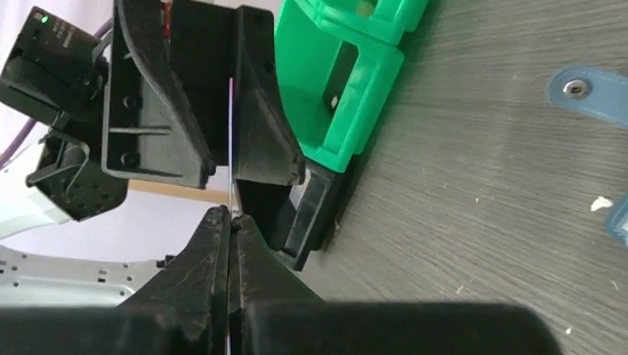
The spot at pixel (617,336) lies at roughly 0.239 meters from the camera.
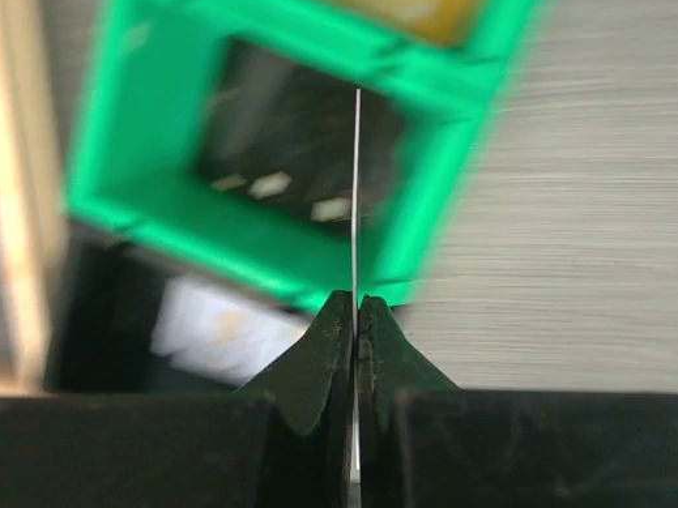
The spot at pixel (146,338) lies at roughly 0.388 meters from the camera.
